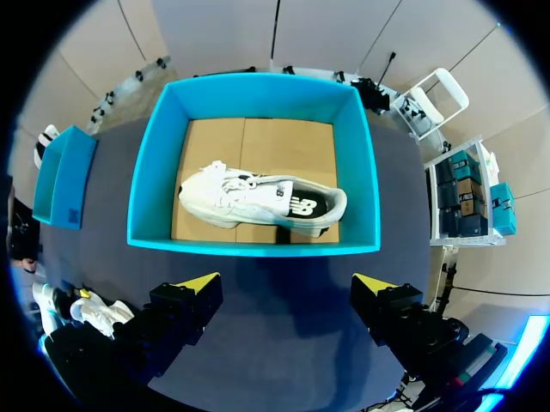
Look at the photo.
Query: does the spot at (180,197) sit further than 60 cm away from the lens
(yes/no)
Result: No
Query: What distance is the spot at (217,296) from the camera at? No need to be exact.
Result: Roughly 10 cm
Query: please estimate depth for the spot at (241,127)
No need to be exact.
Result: Roughly 37 cm
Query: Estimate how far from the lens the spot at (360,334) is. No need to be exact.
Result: Roughly 34 cm
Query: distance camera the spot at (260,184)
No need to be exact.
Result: Roughly 27 cm
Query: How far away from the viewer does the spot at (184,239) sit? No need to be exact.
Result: Roughly 32 cm
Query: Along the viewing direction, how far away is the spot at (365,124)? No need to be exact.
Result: Roughly 26 cm
